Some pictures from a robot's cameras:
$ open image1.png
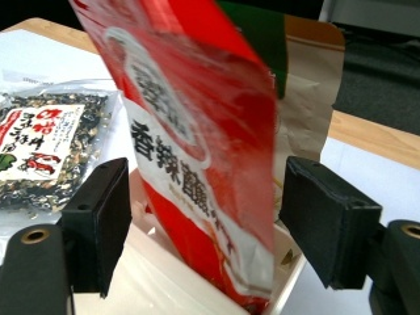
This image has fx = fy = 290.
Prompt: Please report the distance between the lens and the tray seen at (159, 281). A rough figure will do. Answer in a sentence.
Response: I'd estimate 22 centimetres.

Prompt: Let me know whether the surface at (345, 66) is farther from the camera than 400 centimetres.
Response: No

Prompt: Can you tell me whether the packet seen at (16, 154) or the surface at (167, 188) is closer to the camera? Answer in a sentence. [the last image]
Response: It's the surface at (167, 188).

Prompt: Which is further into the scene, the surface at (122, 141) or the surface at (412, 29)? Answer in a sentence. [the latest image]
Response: The surface at (412, 29) is further.

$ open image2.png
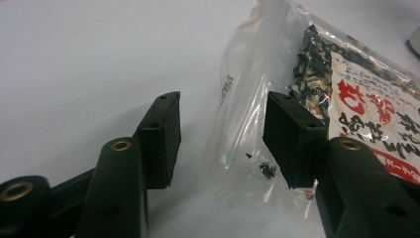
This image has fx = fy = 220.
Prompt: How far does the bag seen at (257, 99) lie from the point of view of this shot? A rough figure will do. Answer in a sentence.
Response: That's 13 centimetres.

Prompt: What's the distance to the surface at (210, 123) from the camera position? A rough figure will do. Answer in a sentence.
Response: The depth is 13 centimetres.

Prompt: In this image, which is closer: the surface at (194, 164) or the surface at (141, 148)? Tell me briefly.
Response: Looks like the surface at (141, 148).

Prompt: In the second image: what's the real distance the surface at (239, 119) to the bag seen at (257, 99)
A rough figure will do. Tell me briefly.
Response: approx 2 centimetres

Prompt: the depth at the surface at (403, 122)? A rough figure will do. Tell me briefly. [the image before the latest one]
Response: Approximately 134 centimetres.

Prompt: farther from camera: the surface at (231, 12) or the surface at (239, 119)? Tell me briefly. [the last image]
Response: The surface at (231, 12), I'd say.

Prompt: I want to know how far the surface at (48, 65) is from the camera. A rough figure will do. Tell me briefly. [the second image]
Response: Approximately 11 centimetres.

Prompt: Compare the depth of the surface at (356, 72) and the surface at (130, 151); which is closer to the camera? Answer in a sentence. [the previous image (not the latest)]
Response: The nearer one is the surface at (130, 151).

